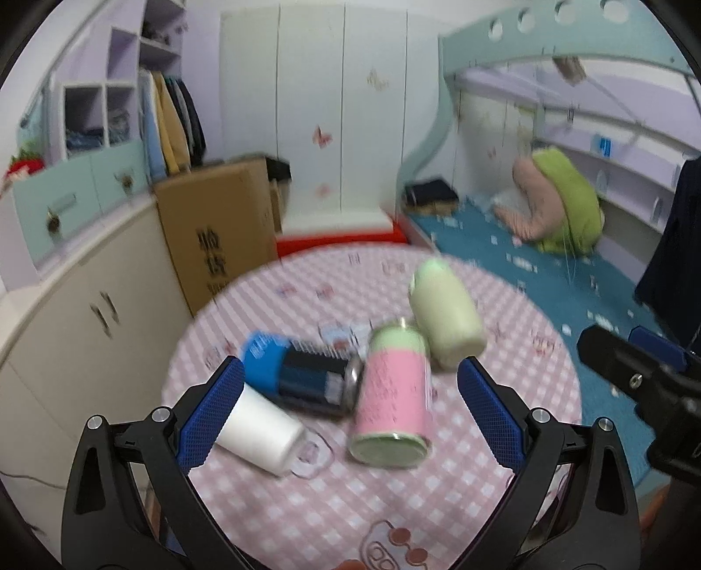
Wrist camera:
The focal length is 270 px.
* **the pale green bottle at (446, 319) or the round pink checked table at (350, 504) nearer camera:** round pink checked table
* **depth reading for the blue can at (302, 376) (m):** 0.227
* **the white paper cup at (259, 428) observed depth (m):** 0.181
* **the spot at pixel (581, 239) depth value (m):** 1.050
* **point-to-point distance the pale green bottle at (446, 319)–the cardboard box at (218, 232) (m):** 0.978
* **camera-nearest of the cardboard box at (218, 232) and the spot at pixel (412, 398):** spot at pixel (412, 398)
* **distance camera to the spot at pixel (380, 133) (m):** 1.512
